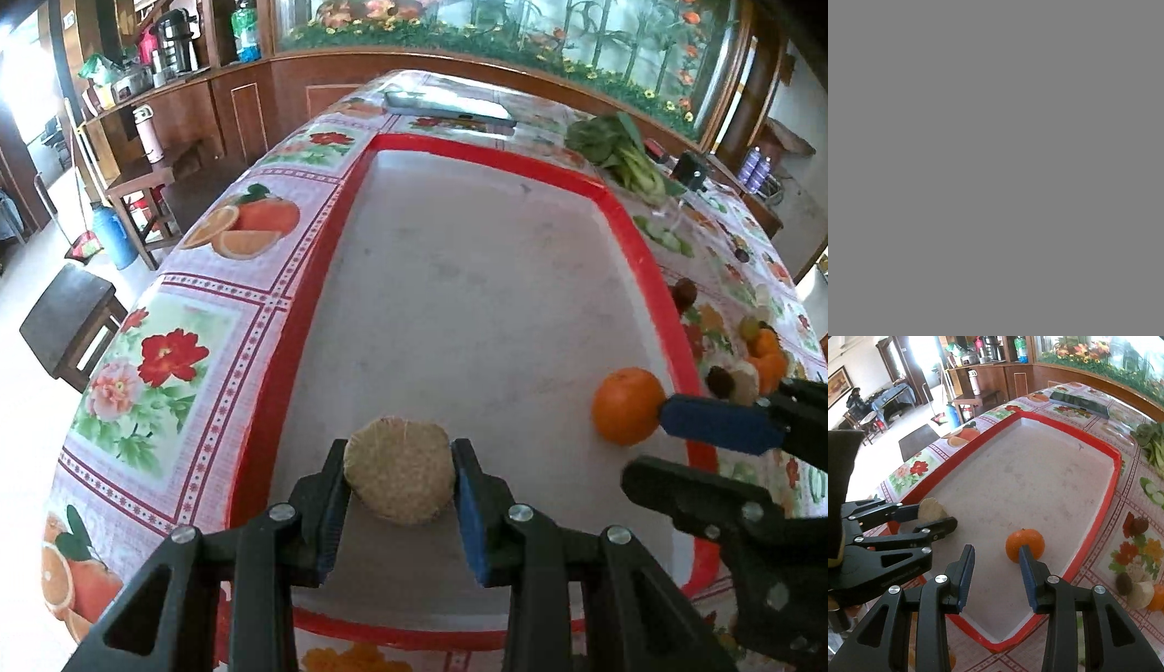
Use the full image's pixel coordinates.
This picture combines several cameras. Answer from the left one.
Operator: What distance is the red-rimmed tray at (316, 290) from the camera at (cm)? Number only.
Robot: 15.2
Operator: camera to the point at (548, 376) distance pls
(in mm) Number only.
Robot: 156
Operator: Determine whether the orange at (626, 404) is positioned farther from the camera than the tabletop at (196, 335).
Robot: no
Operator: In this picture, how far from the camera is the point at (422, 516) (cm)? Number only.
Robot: 9.2
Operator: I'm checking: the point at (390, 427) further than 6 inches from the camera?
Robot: no
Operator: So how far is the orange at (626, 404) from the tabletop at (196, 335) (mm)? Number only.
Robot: 204
